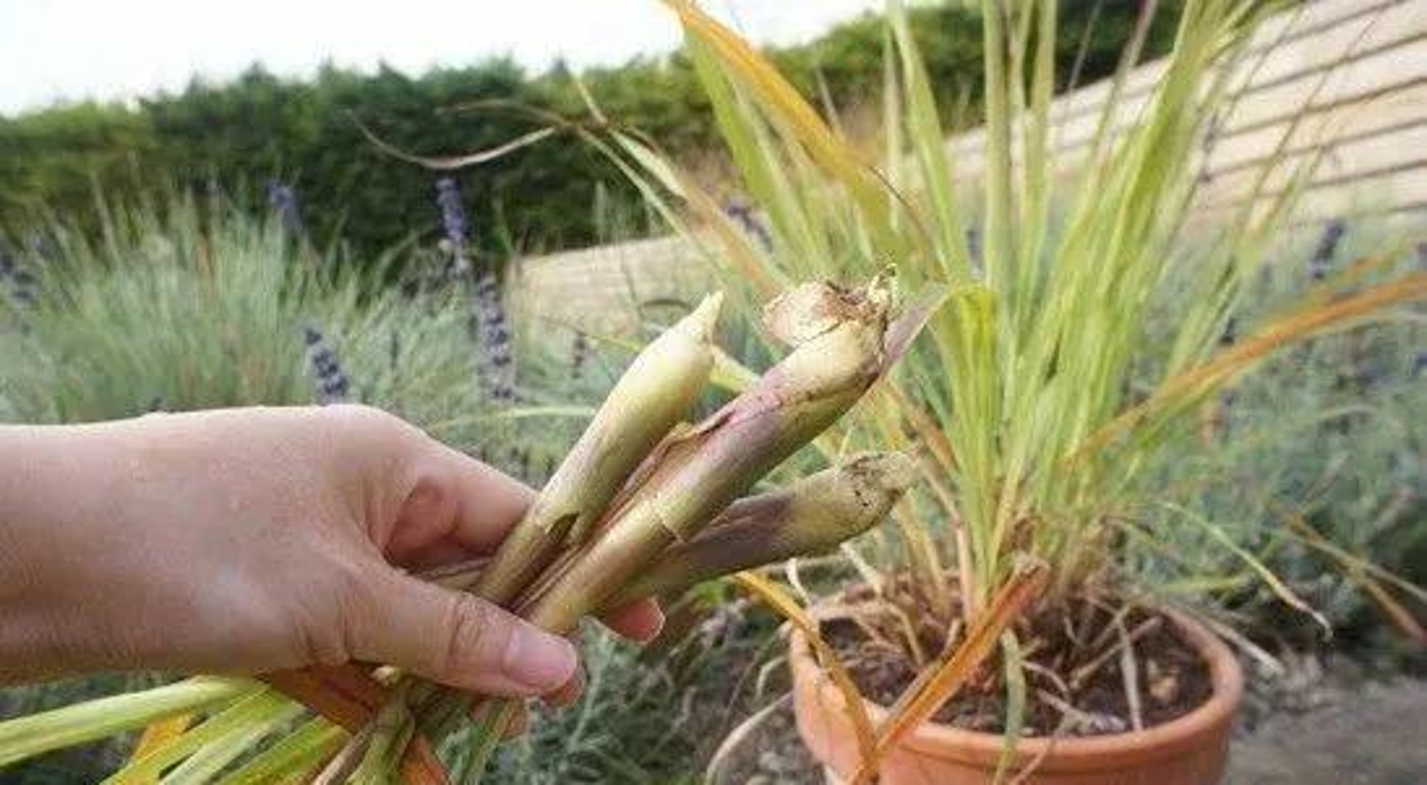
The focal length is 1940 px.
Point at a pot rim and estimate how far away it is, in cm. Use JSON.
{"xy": [1076, 744], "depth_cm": 130.1}
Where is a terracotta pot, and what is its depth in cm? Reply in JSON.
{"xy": [1052, 760], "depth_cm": 130.2}
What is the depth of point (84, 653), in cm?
94.1
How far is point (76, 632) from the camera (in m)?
0.932
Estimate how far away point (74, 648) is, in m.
0.937
